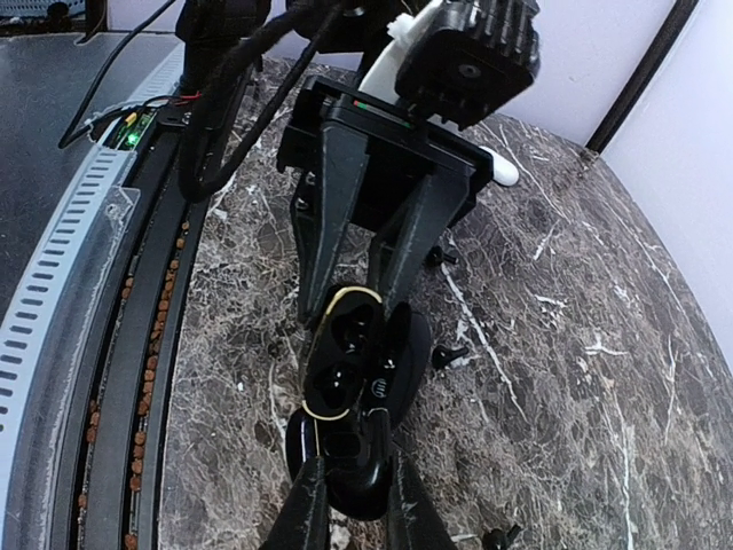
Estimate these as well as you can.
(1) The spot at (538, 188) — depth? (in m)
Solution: around 0.489 m
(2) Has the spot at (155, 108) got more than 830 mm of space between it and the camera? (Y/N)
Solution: N
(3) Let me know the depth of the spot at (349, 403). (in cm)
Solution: around 14.4 cm
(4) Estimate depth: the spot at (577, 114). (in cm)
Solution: around 69.3 cm
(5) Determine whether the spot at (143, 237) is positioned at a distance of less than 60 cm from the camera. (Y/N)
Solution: Y
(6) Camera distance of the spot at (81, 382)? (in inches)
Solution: around 7.4 in
